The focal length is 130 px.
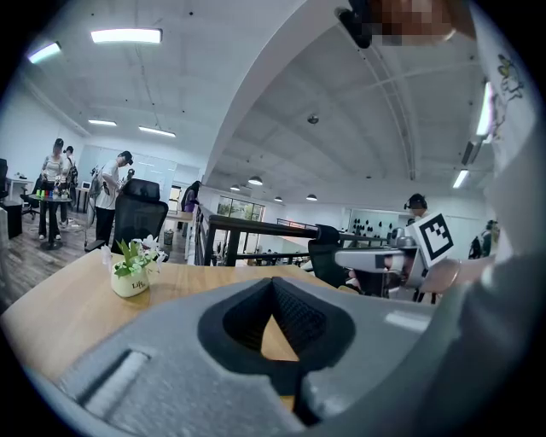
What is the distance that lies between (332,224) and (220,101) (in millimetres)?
6801

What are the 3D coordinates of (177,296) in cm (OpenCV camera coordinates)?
(-31.1, 26.9, 32.7)

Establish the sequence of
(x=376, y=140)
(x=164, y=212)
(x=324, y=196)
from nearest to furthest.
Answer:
1. (x=164, y=212)
2. (x=376, y=140)
3. (x=324, y=196)

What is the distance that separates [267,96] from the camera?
7.096ft

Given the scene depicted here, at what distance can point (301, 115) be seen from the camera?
2.579m

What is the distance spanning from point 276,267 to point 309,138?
3.792 metres

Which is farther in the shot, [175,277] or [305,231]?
[305,231]

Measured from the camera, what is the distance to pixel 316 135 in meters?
3.158

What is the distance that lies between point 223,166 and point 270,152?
8.308 ft

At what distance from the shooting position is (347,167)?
439.3 centimetres

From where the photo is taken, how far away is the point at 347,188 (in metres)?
5.261

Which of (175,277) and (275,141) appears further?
(275,141)

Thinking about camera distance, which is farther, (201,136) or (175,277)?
(201,136)

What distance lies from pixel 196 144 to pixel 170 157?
1.078m

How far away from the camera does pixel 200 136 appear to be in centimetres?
368.4

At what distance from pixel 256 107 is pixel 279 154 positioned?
2.067 metres

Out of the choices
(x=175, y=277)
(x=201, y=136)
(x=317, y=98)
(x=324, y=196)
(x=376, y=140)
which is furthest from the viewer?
(x=324, y=196)

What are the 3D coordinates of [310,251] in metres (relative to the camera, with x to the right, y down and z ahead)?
(0.291, 0.272, 0.924)

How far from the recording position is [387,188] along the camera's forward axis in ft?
13.291

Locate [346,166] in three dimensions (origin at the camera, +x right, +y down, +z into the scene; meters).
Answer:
(2.829, -1.867, 4.311)

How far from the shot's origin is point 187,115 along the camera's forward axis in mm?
2800

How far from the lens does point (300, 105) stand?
7.482 ft

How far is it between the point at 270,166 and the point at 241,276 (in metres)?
5.317
